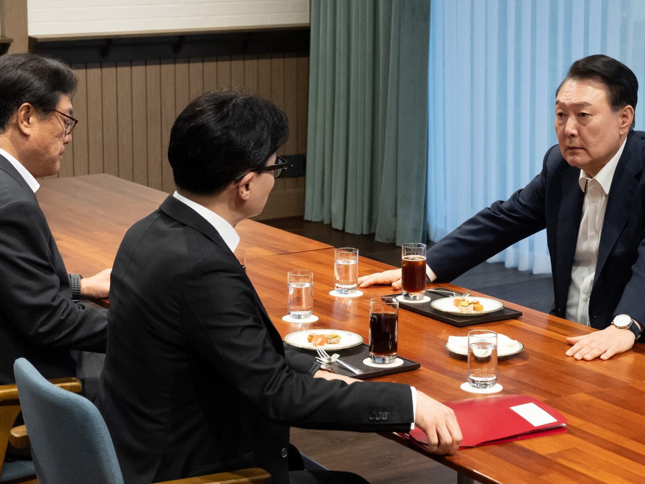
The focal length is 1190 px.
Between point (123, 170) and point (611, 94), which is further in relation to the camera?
point (123, 170)

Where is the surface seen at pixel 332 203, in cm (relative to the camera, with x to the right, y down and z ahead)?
(7, -26, 795)

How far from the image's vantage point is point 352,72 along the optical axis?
25.3 feet

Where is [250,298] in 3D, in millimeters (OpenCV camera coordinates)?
(-135, 106, 2237)

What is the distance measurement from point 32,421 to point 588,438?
3.49ft

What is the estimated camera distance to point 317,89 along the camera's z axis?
8.06 m

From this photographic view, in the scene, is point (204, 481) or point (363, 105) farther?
point (363, 105)

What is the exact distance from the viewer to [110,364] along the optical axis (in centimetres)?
231

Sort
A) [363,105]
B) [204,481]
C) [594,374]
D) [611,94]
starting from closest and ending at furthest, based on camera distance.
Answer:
[204,481] → [594,374] → [611,94] → [363,105]

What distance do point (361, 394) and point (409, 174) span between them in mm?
5269

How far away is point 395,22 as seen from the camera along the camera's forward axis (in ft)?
24.0

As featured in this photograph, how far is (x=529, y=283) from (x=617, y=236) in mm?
3435

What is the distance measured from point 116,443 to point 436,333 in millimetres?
940

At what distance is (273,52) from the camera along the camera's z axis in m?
8.18

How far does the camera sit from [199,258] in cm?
219

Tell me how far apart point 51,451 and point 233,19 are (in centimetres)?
601

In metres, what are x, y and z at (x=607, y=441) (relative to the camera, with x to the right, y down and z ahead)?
(0.54, 0.37, 2.23)

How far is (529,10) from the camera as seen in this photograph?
21.8ft

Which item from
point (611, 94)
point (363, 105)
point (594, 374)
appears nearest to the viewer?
point (594, 374)

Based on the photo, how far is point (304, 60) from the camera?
8302 millimetres

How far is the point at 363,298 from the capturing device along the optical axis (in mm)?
3246

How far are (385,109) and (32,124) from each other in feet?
15.2
